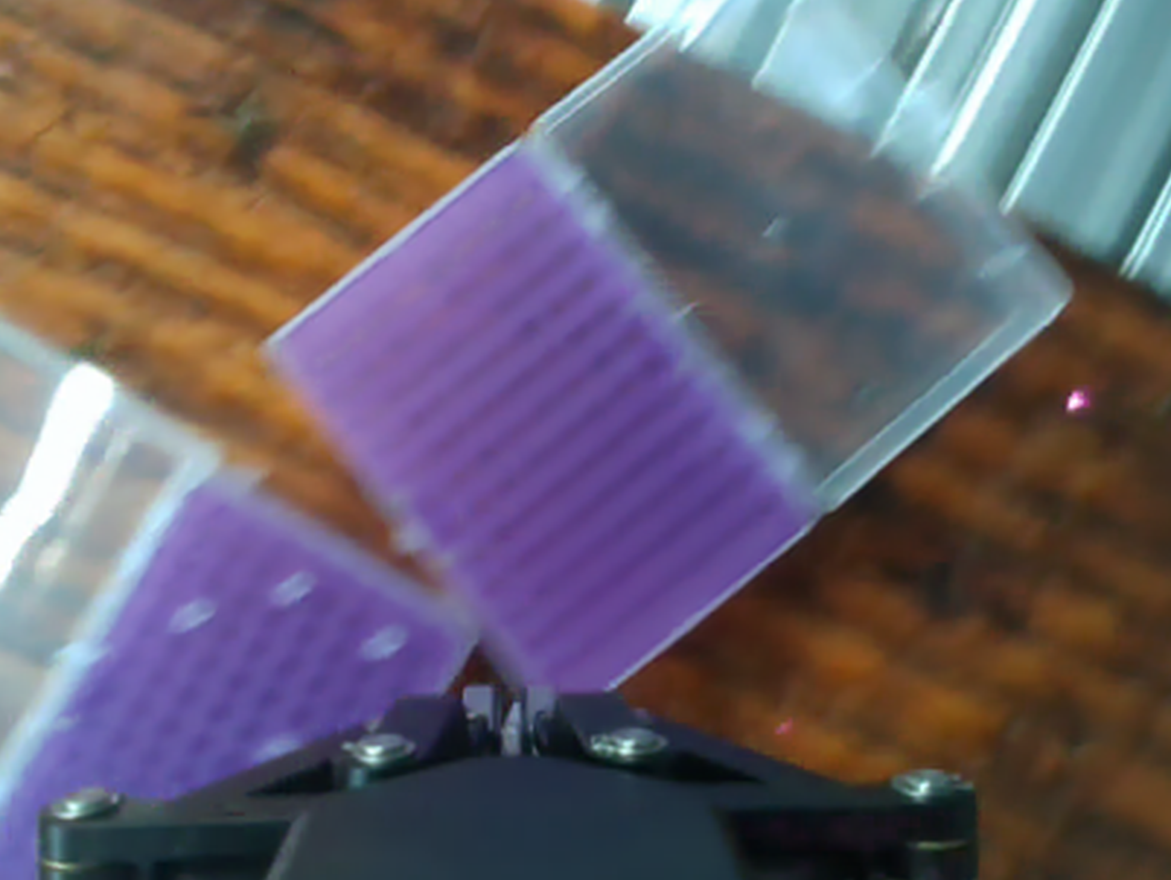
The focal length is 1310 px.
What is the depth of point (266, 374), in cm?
37.1
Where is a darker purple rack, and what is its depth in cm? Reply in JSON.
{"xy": [540, 447], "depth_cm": 32.8}
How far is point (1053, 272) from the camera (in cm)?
37.1
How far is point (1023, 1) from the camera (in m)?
0.37
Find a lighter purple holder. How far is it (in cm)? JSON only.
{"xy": [190, 683], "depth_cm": 32.8}
